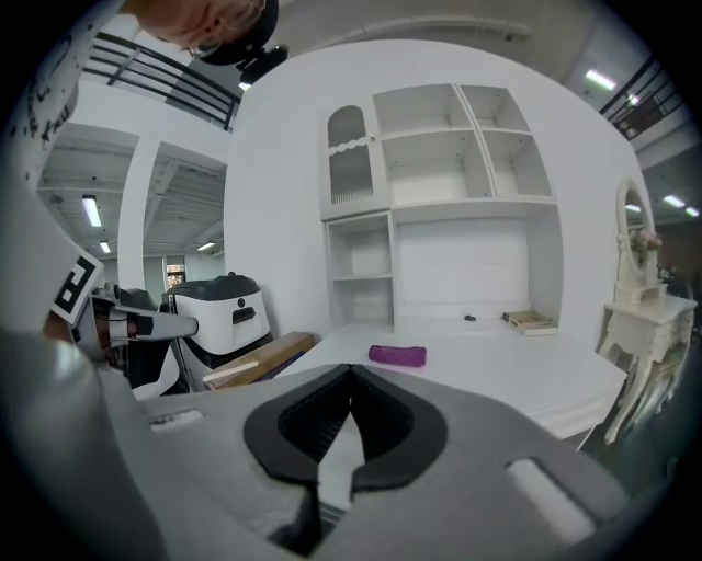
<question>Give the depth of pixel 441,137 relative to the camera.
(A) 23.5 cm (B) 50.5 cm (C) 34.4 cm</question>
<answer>(B)</answer>
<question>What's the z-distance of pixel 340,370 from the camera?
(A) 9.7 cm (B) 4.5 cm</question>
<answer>(A)</answer>
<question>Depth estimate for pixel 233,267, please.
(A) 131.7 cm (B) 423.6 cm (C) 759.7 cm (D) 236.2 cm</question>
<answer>(A)</answer>
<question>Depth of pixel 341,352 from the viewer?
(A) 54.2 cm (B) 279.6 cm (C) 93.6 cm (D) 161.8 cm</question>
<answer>(A)</answer>
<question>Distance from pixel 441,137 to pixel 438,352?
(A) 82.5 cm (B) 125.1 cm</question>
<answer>(A)</answer>
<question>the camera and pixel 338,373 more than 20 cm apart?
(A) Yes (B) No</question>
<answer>(B)</answer>
